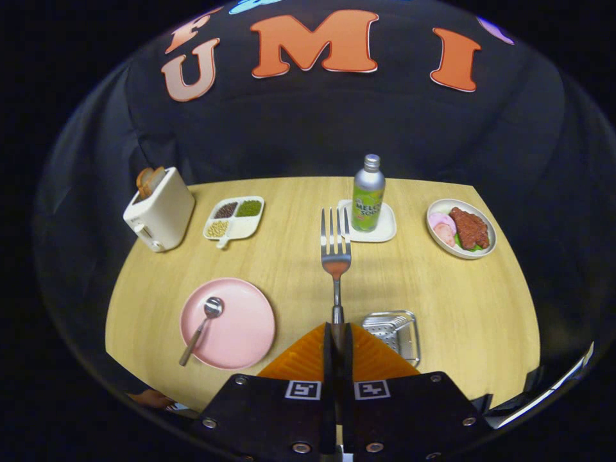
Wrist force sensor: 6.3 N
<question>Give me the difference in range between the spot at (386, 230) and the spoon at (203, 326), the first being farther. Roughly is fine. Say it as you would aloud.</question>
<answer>twelve centimetres</answer>
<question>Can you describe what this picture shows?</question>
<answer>A robot gripper holds a fork above a light wooden table set with a pink plate and spoon, a divided dish, a bottle, a bowl of food, a metal tray and a white toaster, with large letters on a black cloth behind.</answer>
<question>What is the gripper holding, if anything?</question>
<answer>The gripper is holding a metal fork.</answer>
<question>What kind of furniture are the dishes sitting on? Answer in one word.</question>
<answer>Table</answer>
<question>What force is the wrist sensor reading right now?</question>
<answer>The wrist force sensor reads 6.3 N.</answer>
